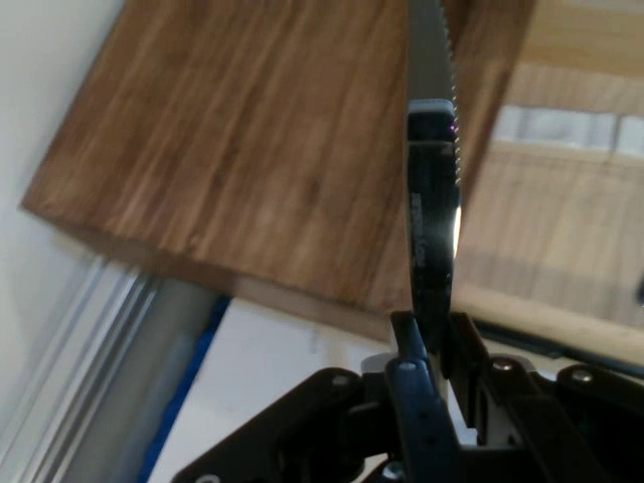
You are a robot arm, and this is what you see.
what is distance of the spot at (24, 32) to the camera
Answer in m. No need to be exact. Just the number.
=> 0.54
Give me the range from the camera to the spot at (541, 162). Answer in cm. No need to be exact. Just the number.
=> 58
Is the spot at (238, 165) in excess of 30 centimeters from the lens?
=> Yes
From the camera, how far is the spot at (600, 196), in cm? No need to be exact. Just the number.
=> 55
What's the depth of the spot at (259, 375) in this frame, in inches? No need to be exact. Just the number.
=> 23
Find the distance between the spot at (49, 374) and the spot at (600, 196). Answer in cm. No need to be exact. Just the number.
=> 57
